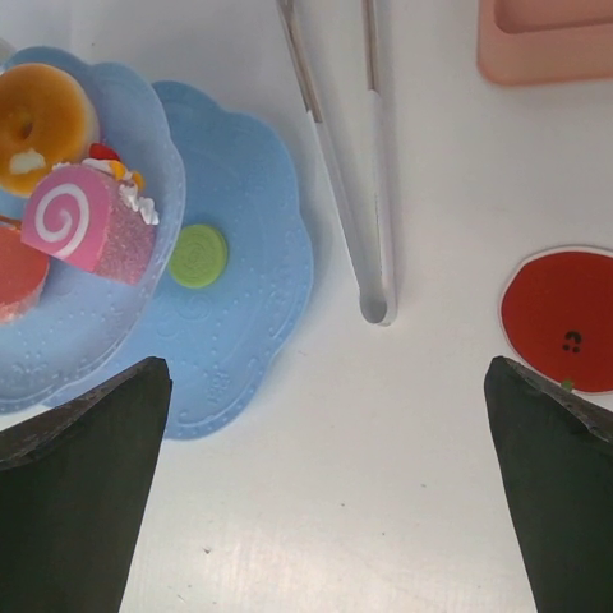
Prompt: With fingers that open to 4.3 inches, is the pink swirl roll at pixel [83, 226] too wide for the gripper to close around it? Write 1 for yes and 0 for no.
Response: 0

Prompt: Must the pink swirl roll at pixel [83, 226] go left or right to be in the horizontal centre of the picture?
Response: right

